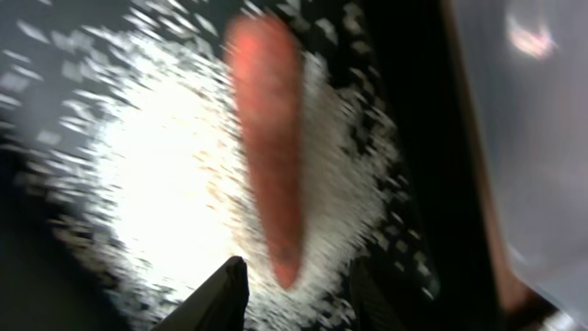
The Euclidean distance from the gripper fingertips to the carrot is 7.3 centimeters.
